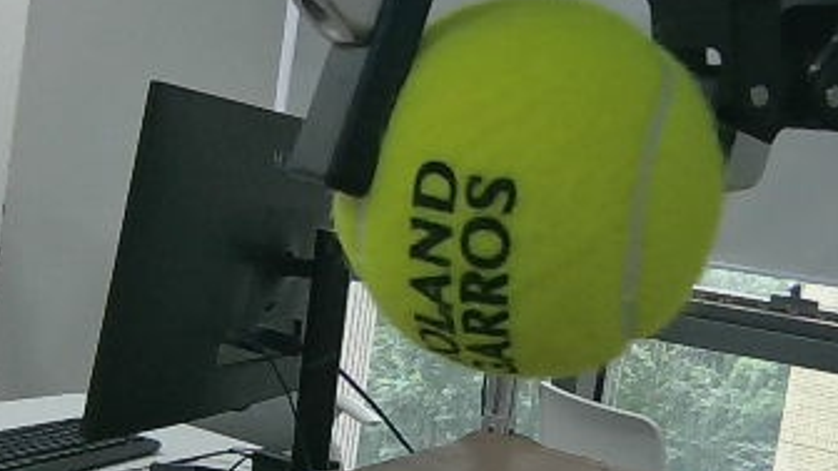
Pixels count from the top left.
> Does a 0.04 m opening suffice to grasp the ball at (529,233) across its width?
No
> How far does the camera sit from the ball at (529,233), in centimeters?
The camera is 20.6 cm from the ball at (529,233).
